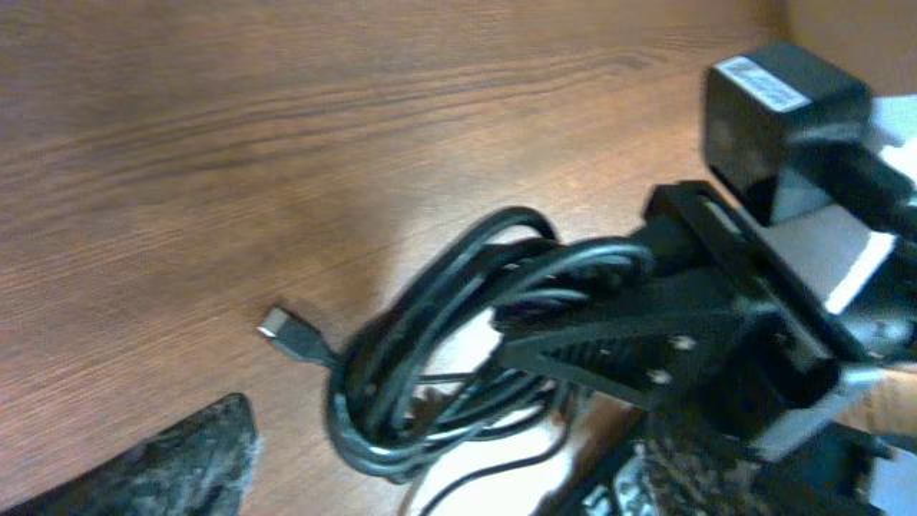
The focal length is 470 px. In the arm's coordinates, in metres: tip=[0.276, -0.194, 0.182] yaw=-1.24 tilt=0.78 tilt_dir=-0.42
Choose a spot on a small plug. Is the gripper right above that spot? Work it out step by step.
Small plug: pixel (294, 336)
Where the gripper would land: (258, 341)
Offset right in the image ≈ 0.017 m
Offset up in the image ≈ 0.004 m
Image right, in the arm's axes = (cos(yaw), sin(yaw)) = (cos(-1.24), sin(-1.24)) = (0.325, -0.946)
Image up, in the arm's axes = (-sin(yaw), cos(yaw)) = (0.946, 0.325)
Move = offset right × image right + offset up × image up = 0.017 × (0.325, -0.946) + 0.004 × (0.946, 0.325) = (0.009, -0.015) m
Goal = tip + move = (0.276, -0.194) + (0.009, -0.015) = (0.285, -0.209) m
Distance to move = √(0.009² + (-0.015)²) = 0.017 m
Lined up (within 0.02 m)? 0.017 < 0.02, so yes
